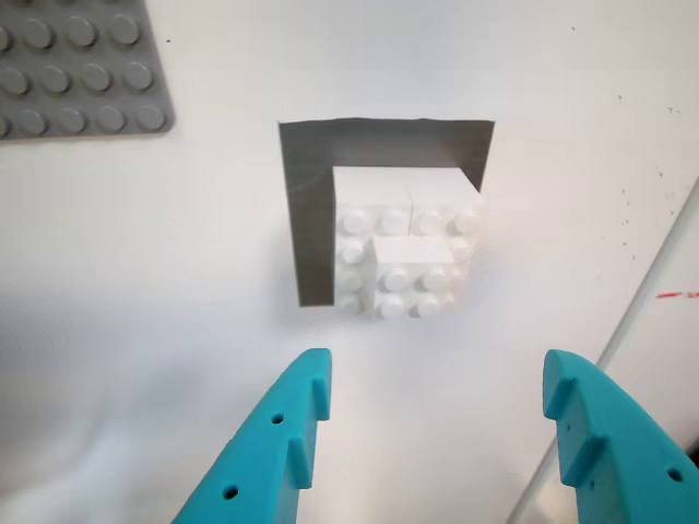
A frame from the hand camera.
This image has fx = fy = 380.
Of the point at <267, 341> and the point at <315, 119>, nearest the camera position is the point at <315, 119>.
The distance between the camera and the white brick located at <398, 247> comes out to 0.08 m.
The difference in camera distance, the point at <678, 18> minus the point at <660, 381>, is -0.07 m.
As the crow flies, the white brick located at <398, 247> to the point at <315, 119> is 0.03 m.
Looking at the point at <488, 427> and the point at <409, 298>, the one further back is the point at <488, 427>.
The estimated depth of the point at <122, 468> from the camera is 0.16 m.
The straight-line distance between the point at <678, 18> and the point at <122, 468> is 0.23 m.
